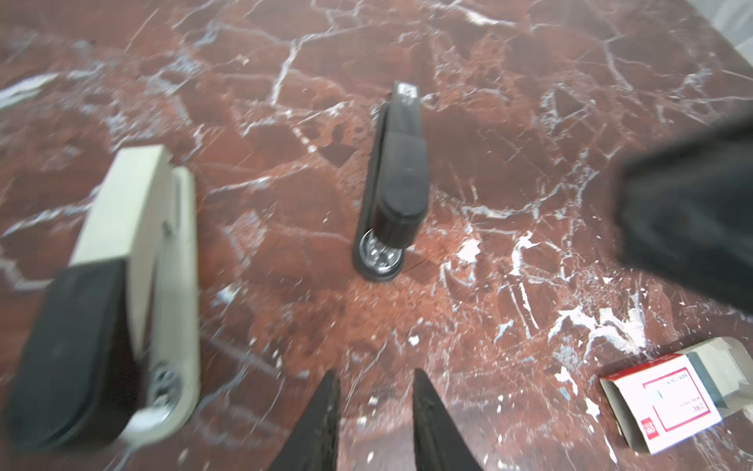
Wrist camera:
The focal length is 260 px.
Input: Figure out whether the black grip @ (82, 345) lies left or right of the hand.
Output: Left
Input: To get the black grip @ (82, 345) straight ahead of the gripper, up or down in its camera view?
Output: Up
